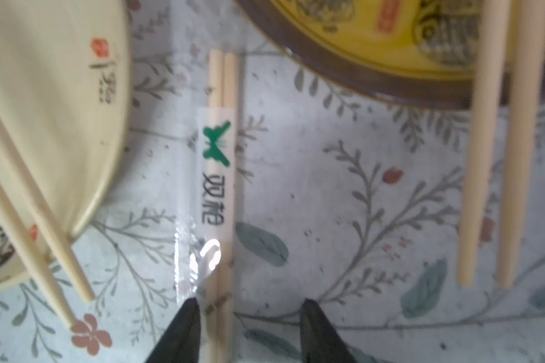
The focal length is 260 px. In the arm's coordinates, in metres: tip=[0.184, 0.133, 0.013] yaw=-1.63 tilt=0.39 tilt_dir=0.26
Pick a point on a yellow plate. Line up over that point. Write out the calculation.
Yellow plate: at (28, 1)
Where the gripper would land: (253, 307)
Error right in the image ≈ -0.081 m
Error up in the image ≈ 0.105 m
Image right, in the arm's axes = (cos(yaw), sin(yaw)) = (cos(-1.63), sin(-1.63)) = (-0.059, -0.998)
Image up, in the arm's axes = (-sin(yaw), cos(yaw)) = (0.998, -0.059)
Move = error right × image right + error up × image up = -0.081 × (-0.059, -0.998) + 0.105 × (0.998, -0.059) = (0.110, 0.075) m
New position = tip + move = (0.184, 0.133) + (0.110, 0.075) = (0.294, 0.208) m
Length of the move = √(0.110² + 0.075²) = 0.133 m
Lined up already (within 0.02 m)? 0.133 ≥ 0.02, so no
